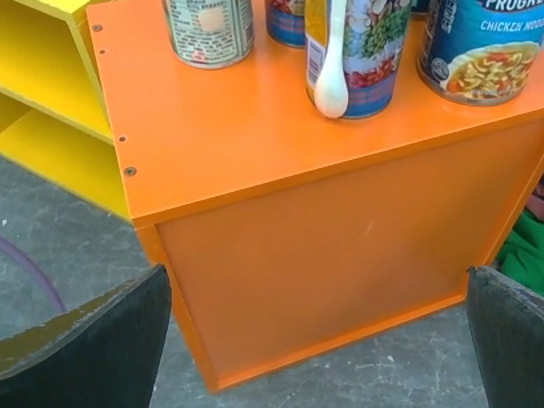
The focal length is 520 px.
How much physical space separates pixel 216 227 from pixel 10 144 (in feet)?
1.989

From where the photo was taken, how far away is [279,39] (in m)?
0.422

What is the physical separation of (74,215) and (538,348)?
74.6 cm

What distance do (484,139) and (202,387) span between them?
1.373ft

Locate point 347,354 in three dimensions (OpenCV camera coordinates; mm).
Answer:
(91, 181, 617)

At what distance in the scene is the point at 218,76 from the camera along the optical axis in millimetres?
402

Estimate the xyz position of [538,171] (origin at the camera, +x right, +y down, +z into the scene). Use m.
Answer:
(0.238, -0.030, 0.446)

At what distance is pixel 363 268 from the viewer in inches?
19.32

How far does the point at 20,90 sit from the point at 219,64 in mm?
349

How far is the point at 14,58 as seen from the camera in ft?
2.226

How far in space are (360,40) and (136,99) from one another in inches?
6.69

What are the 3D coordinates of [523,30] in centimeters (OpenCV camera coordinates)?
(16.1, -11.2, 32.2)

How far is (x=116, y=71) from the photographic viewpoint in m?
0.409

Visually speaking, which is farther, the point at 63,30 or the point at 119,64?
the point at 63,30

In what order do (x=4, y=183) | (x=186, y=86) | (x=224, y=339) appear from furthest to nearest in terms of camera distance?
(x=4, y=183)
(x=224, y=339)
(x=186, y=86)

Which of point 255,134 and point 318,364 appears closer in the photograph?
point 255,134

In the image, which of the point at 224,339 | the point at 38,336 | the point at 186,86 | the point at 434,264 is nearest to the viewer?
the point at 38,336

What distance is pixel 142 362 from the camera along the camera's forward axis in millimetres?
129

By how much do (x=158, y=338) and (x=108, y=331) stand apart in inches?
1.24

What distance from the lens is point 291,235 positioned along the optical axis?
1.322ft

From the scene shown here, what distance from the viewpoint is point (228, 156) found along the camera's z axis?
1.154ft

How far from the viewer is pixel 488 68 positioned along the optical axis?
347 millimetres

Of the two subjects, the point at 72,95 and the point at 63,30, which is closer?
the point at 72,95
